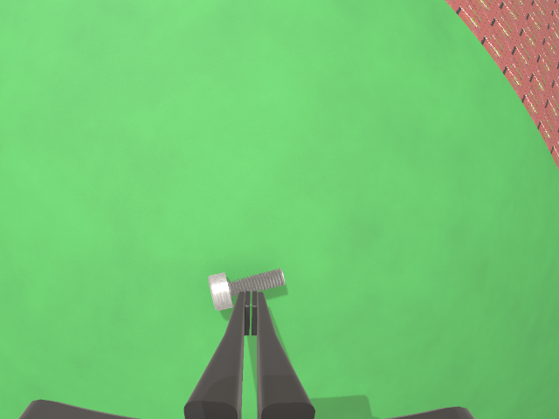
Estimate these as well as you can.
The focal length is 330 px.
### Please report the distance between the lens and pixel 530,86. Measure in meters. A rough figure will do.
1.42 m.

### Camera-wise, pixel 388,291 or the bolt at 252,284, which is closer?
The bolt at 252,284.

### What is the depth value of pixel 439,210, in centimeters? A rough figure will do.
21 cm.

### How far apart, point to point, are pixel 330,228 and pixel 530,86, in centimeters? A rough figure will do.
201 cm.

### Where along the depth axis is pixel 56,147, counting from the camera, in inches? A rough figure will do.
6 in.

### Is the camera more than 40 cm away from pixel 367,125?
No.

